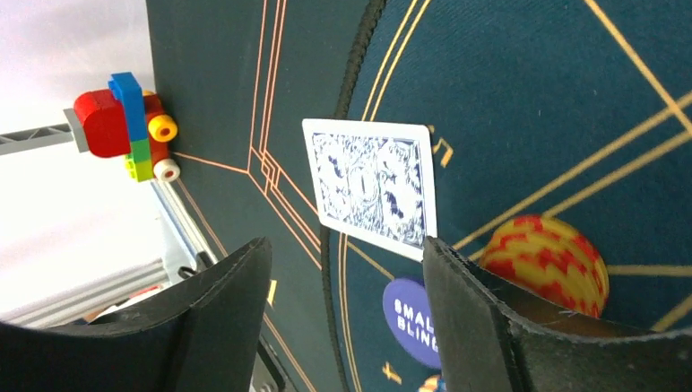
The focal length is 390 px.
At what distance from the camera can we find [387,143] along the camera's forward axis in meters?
0.173

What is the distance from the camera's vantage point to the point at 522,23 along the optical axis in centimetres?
11.4

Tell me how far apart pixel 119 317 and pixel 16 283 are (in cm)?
70.4

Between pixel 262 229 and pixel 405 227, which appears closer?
pixel 405 227

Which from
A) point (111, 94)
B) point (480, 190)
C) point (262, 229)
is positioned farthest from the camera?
point (111, 94)

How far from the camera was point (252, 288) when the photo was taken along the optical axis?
122mm

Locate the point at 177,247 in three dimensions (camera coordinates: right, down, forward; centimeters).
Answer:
(-26.8, 8.1, 61.5)

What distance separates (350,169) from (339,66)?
51 mm

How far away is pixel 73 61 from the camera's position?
431 millimetres

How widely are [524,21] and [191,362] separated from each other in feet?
0.406

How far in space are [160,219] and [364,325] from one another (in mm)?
523

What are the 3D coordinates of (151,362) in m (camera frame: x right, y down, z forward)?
(-0.030, 0.026, 0.059)

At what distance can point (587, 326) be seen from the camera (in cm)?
6.7

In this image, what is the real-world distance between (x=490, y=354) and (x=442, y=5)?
0.111 metres

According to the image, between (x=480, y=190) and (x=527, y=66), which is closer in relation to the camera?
(x=527, y=66)

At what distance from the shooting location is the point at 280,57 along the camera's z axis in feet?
0.741

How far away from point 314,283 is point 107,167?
16.88 inches

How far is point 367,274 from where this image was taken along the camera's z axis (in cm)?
21.9

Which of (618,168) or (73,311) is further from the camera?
(73,311)

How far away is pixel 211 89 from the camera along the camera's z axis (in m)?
0.320

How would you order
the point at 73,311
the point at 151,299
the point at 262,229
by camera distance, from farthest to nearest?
the point at 73,311 → the point at 262,229 → the point at 151,299

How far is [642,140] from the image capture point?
10.0 centimetres

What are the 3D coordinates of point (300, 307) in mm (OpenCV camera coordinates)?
(-37, 90, 316)
